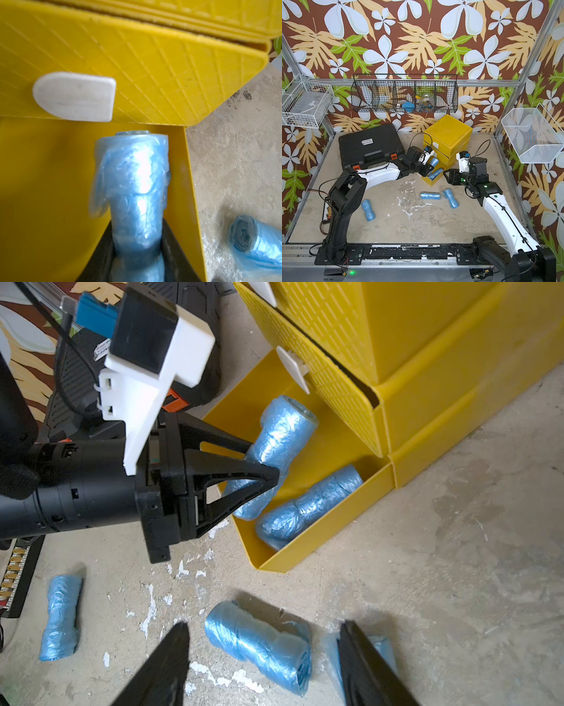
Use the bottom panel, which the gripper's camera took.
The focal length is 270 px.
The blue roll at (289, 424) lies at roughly 20.1 cm from the camera.
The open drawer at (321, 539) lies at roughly 26.2 cm from the camera.
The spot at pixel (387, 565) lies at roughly 25.4 cm from the camera.
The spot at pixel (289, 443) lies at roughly 20.7 cm from the camera.
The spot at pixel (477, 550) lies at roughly 23.2 cm from the camera.
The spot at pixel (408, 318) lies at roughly 10.8 cm from the camera.
